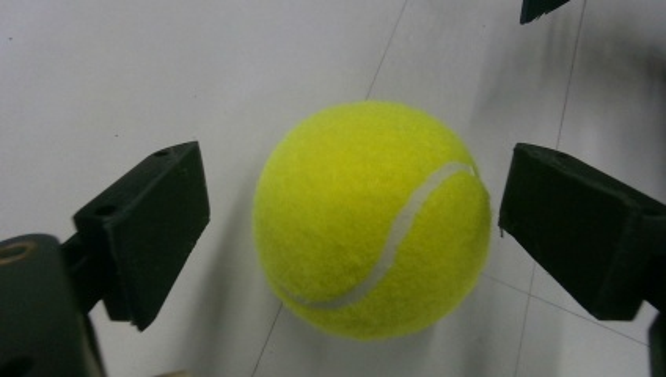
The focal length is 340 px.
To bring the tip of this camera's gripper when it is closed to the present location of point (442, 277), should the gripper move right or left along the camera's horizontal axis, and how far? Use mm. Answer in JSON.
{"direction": "right", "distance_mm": 19}

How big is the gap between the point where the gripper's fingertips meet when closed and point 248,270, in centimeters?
5.1

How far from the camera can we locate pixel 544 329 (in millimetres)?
136

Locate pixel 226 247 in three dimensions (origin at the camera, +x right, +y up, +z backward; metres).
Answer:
(-0.039, -0.021, -0.124)

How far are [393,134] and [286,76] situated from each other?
0.287 ft

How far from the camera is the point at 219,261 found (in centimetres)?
12.2

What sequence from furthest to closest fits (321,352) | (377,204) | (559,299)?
(559,299), (321,352), (377,204)

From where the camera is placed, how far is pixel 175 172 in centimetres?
8.0

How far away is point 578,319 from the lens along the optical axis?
0.139 meters

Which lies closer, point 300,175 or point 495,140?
point 300,175

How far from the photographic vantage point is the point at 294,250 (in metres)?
0.075

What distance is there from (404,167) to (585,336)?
0.417ft

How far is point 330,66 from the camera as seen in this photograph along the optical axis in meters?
0.155

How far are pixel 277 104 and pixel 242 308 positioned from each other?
0.082m

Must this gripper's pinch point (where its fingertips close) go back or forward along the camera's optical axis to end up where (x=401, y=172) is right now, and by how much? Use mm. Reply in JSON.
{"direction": "back", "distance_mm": 36}

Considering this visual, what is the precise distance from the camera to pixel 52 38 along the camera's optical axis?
0.443ft

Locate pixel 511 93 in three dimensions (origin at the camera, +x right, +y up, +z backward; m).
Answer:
(0.088, 0.047, -0.168)

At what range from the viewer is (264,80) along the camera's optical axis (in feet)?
0.480

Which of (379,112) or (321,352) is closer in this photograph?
(379,112)

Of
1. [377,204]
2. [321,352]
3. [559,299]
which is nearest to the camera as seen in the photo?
[377,204]

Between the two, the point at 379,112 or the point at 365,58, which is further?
the point at 365,58

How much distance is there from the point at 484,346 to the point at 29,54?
0.209 m

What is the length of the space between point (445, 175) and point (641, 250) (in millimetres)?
35

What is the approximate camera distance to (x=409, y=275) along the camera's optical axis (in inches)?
2.79

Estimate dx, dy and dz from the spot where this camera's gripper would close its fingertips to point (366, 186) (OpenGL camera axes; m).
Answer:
(0.002, -0.004, 0.038)

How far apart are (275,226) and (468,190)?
4.5 centimetres

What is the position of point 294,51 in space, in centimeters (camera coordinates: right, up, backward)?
(-1.7, 6.2, -15.4)
